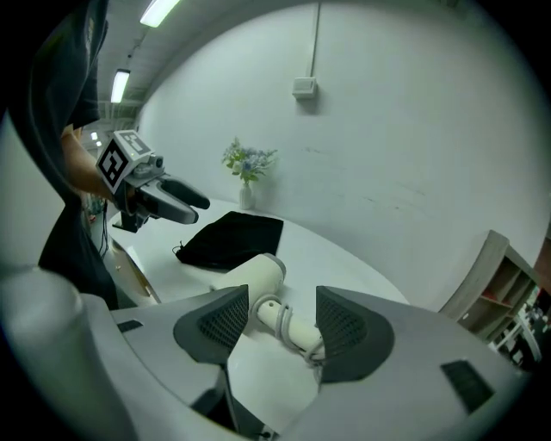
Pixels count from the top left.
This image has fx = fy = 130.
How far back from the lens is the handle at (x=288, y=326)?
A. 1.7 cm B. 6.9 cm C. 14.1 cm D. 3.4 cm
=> C
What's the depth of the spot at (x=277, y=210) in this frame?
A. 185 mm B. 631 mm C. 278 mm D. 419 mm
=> B
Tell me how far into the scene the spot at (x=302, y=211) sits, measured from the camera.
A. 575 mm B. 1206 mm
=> A
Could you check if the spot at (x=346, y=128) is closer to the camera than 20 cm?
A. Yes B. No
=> B
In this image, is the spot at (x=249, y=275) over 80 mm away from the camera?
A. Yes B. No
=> A
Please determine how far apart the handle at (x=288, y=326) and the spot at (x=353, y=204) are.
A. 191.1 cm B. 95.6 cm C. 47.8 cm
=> C
